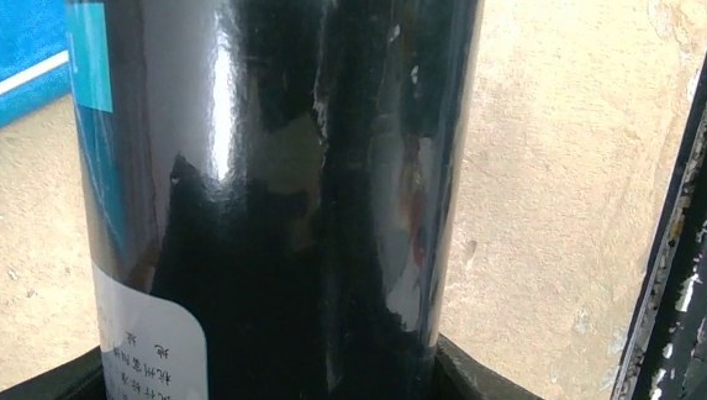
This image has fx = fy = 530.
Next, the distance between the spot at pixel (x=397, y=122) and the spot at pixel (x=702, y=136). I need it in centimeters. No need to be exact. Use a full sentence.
The distance separating the spot at pixel (x=397, y=122) and the spot at pixel (x=702, y=136) is roughly 16 centimeters.
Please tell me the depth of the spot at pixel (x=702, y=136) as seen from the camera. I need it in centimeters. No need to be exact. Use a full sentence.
Measured from the camera, the spot at pixel (x=702, y=136) is 18 centimeters away.
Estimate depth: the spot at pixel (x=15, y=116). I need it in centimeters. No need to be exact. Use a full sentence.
In camera coordinates, the spot at pixel (x=15, y=116) has a depth of 15 centimeters.
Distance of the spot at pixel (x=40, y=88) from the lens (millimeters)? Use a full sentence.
Measured from the camera, the spot at pixel (x=40, y=88) is 146 millimeters away.
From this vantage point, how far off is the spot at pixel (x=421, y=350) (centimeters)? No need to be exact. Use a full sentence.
The spot at pixel (x=421, y=350) appears at a camera distance of 9 centimeters.
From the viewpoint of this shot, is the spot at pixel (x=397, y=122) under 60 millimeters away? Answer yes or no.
no
